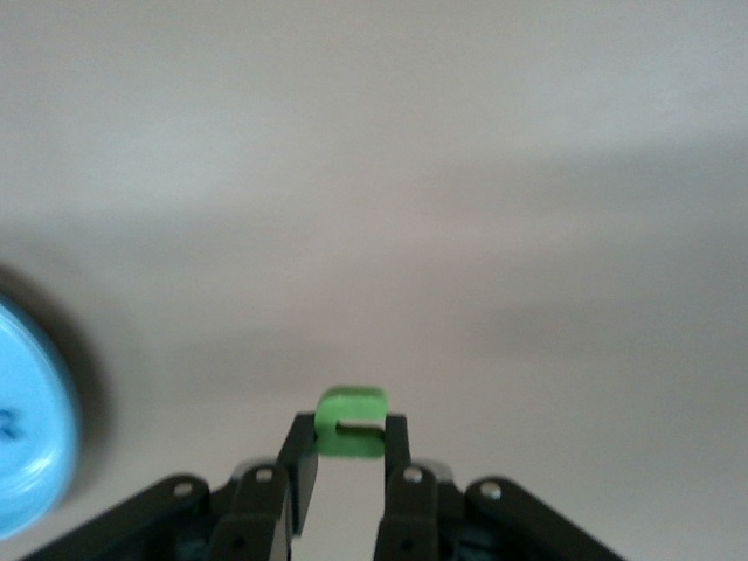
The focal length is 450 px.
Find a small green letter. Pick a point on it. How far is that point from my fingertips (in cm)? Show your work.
Where the fingertips would meet: at (349, 456), depth ≈ 16.4 cm
Small green letter: at (351, 423), depth ≈ 15.4 cm
Ahead = object depth - fingertip depth = 15.4 - 16.4 = -1.0 cm
Right of the fingertips ≈ 0.1 cm
Down from the fingertips ≈ -1.5 cm
Straight-line distance = sqrt(ahead^2 + right^2 + down^2) = sqrt((-1.0)^2 + 0.1^2 + (-1.5)^2) = 1.8 cm
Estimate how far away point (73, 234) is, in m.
0.269
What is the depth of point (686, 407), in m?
0.276
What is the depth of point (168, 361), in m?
0.287
